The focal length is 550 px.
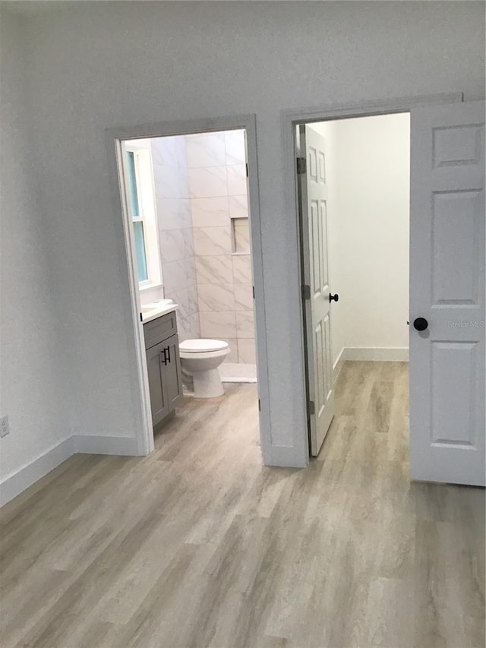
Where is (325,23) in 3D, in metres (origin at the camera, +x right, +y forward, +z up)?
(0.43, 2.85, 1.55)

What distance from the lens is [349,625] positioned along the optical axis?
2.07m

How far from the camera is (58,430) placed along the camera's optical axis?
369cm

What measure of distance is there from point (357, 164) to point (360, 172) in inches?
3.2

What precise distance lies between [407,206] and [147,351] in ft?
9.94

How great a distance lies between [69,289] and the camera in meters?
3.62

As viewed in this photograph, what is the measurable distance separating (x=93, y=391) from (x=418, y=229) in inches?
91.2

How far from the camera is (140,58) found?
317 cm

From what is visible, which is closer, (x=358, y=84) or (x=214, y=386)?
(x=358, y=84)

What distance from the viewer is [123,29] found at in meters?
3.15

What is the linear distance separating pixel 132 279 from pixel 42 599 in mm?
1883

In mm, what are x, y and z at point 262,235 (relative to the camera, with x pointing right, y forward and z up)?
(112, 3174, 508)

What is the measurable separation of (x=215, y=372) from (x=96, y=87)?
8.16 feet

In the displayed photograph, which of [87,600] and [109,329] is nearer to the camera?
[87,600]

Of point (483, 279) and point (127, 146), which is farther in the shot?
point (127, 146)

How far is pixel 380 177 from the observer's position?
535cm

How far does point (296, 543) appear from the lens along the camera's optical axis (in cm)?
262

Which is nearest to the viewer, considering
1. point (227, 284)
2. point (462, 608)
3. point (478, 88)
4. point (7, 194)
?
point (462, 608)

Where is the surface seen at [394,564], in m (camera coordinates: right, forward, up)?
(0.66, 2.41, -1.05)

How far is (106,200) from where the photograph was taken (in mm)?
3430

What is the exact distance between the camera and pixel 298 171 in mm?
3137

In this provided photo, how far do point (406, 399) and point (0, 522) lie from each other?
10.1ft

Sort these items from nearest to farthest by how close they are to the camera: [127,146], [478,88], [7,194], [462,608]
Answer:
[462,608], [478,88], [7,194], [127,146]
